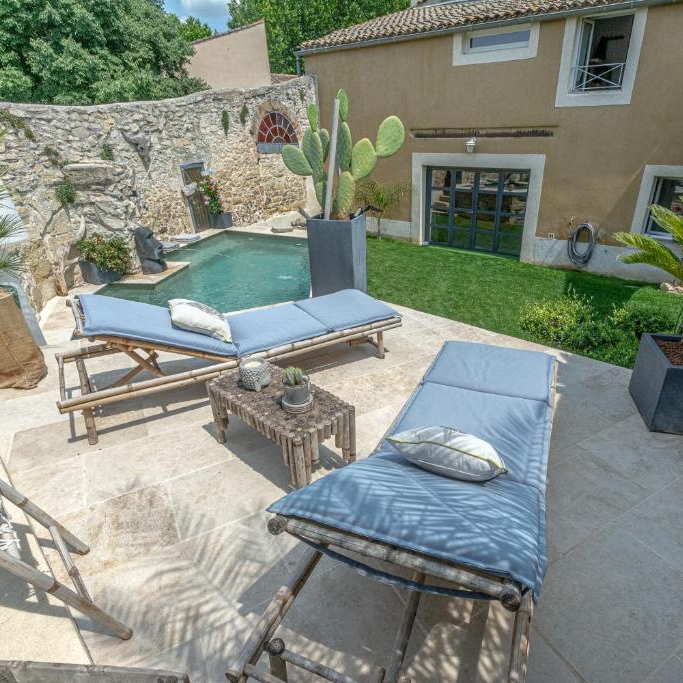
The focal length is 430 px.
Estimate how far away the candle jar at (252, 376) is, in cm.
361.3
